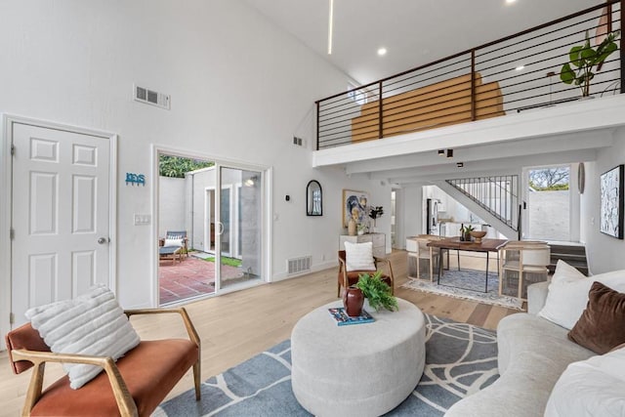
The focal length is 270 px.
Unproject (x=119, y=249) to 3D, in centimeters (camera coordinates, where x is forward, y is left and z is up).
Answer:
(336, 237, -50)

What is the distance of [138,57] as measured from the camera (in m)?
3.52

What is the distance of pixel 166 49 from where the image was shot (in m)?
3.79

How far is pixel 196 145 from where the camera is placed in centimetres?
411

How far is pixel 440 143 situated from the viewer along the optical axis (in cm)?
420

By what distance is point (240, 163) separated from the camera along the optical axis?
186 inches

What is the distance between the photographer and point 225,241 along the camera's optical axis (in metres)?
4.92

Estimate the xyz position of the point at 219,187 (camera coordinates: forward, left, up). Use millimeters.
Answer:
(4527, 1544, 339)

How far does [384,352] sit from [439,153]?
3936 millimetres

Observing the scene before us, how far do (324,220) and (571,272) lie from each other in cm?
459

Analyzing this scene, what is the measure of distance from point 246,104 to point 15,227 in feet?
11.1

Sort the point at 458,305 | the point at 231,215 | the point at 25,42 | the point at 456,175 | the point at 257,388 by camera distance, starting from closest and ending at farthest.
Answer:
the point at 257,388 < the point at 25,42 < the point at 458,305 < the point at 231,215 < the point at 456,175

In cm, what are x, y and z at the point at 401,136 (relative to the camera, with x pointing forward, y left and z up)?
(462, -151, 122)

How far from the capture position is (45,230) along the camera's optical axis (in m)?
2.85

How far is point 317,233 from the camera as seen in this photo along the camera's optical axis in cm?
625

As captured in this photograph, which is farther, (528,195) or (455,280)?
(528,195)

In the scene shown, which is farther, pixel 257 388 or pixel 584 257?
pixel 584 257

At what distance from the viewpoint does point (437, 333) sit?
9.79 feet

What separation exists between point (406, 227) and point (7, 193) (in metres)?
9.87

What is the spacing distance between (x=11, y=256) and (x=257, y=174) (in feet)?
11.0

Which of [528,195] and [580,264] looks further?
[528,195]

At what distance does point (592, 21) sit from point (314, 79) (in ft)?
18.2

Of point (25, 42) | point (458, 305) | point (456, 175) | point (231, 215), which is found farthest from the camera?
point (456, 175)
